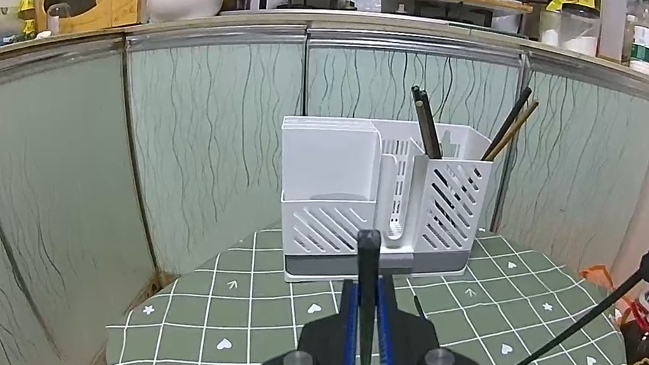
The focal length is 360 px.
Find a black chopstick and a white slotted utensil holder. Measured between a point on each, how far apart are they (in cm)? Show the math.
Black chopstick: at (526, 94), depth: about 33.6 cm
White slotted utensil holder: at (352, 176), depth: about 40.1 cm
Difference across the image: about 19.9 cm
Depth difference = 40.1 - 33.6 = 6.5 cm
Straight-line distance = sqrt(difference across the image^2 + depth difference^2) = sqrt(19.9^2 + 6.5^2) = 20.9 cm
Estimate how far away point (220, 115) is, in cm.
74.1
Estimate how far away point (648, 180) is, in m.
0.747
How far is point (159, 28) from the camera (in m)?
0.648
